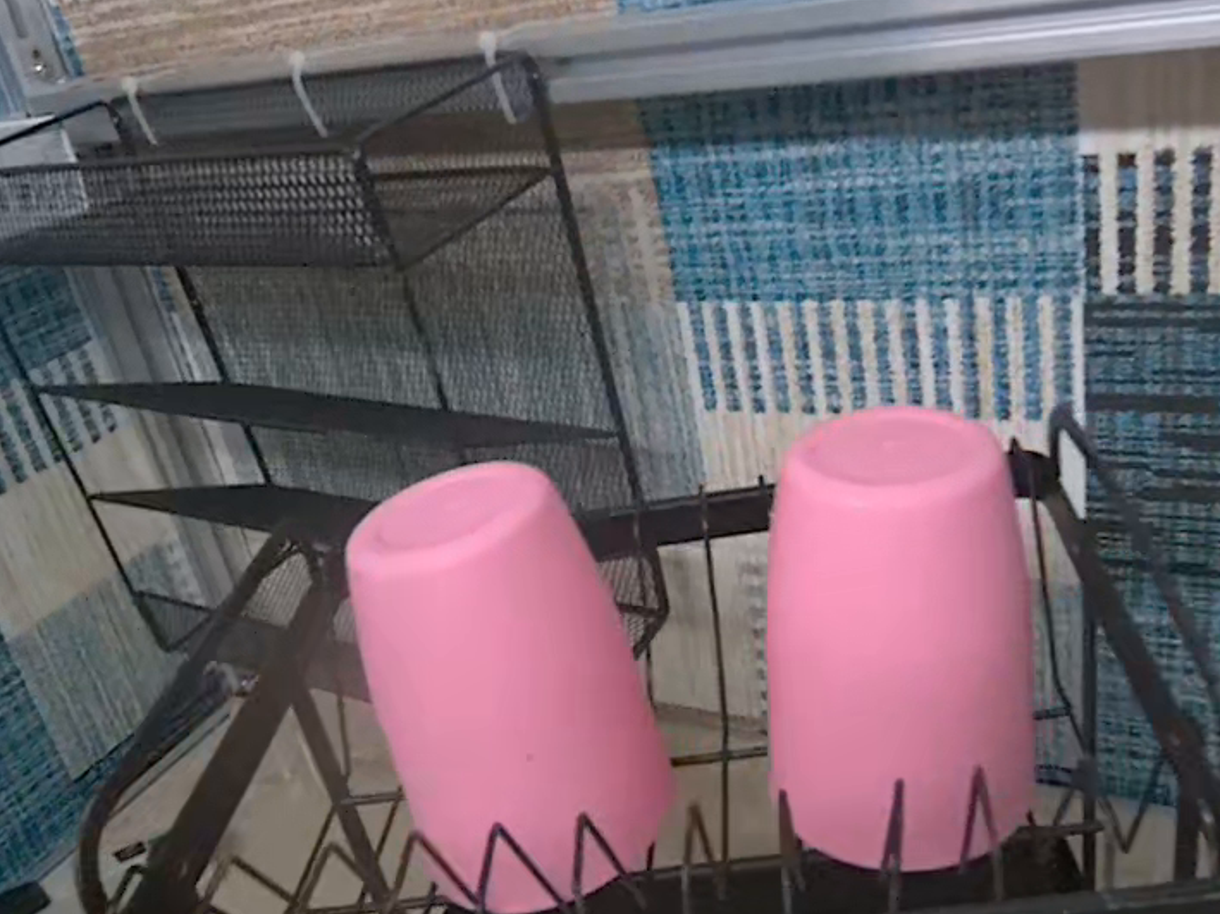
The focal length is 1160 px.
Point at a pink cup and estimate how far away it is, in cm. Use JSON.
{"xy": [511, 704], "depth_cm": 31.6}
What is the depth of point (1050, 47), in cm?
41.8
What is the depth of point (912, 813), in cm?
31.8
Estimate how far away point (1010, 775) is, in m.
0.325
